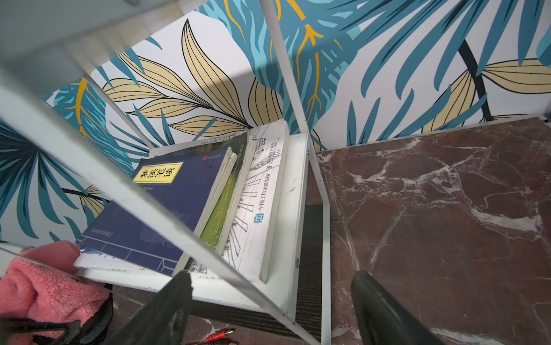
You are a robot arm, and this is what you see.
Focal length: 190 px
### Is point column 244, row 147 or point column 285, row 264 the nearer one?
point column 285, row 264

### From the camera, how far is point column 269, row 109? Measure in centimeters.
47.6

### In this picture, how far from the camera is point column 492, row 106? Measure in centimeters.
38.3

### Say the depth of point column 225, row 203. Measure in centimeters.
19.5

